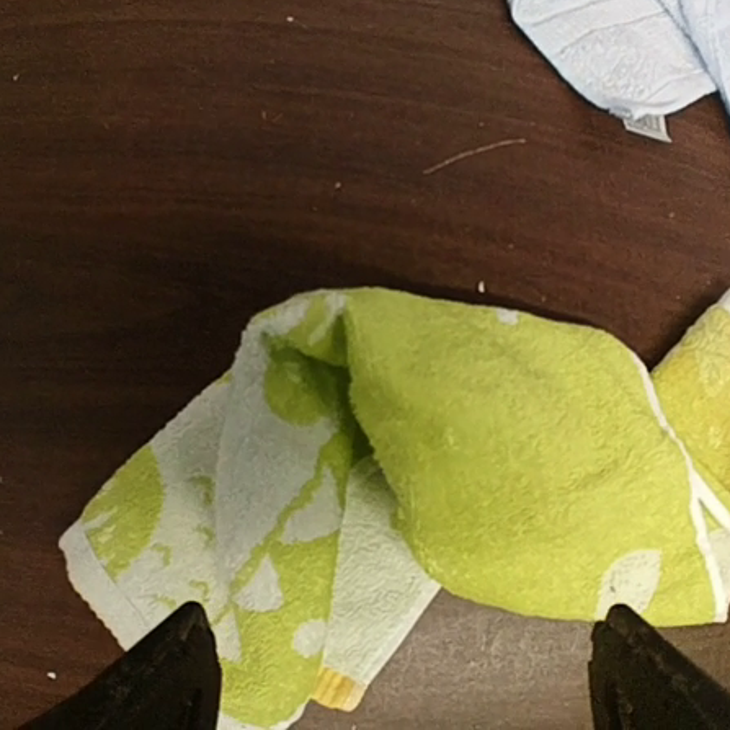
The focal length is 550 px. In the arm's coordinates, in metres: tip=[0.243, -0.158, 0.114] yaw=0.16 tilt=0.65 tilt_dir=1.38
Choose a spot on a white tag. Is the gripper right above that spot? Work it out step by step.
White tag: at (658, 129)
Going straight down, the gripper lands at: (344, 559)
Error right in the picture ≈ 0.168 m
Error up in the picture ≈ 0.202 m
Picture right, in the arm's axes = (cos(yaw), sin(yaw)) = (cos(0.16), sin(0.16)) = (0.987, 0.159)
Picture up, in the arm's axes = (-sin(yaw), cos(yaw)) = (-0.159, 0.987)
Move = error right × picture right + error up × picture up = 0.168 × (0.987, 0.159) + 0.202 × (-0.159, 0.987) = (0.134, 0.226) m
Target = tip + move = (0.243, -0.158) + (0.134, 0.226) = (0.377, 0.068) m
Length of the move = √(0.134² + 0.226²) = 0.263 m
Lined up (within 0.02 m)? 0.263 ≥ 0.02, so no
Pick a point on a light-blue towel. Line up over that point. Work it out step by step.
Light-blue towel: at (649, 28)
Going straight down, the gripper lands at: (344, 559)
Error right in the picture ≈ 0.173 m
Error up in the picture ≈ 0.273 m
Picture right, in the arm's axes = (cos(yaw), sin(yaw)) = (cos(0.16), sin(0.16)) = (0.987, 0.159)
Picture up, in the arm's axes = (-sin(yaw), cos(yaw)) = (-0.159, 0.987)
Move = error right × picture right + error up × picture up = 0.173 × (0.987, 0.159) + 0.273 × (-0.159, 0.987) = (0.127, 0.297) m
Target = tip + move = (0.243, -0.158) + (0.127, 0.297) = (0.370, 0.139) m
Length of the move = √(0.127² + 0.297²) = 0.323 m
Already lined up (within 0.02 m)? 0.323 ≥ 0.02, so no
